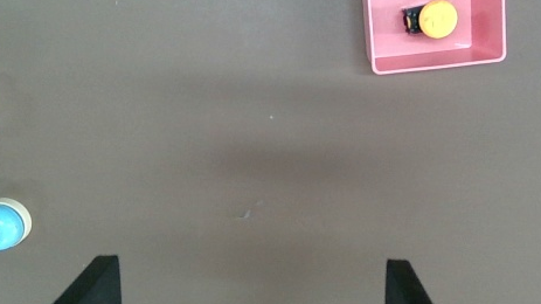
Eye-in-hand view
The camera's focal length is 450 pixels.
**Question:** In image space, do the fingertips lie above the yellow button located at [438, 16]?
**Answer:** no

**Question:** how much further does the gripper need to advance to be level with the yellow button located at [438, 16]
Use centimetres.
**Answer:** 31.4

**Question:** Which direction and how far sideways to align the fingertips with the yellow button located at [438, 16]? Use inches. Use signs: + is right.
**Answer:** +6.7

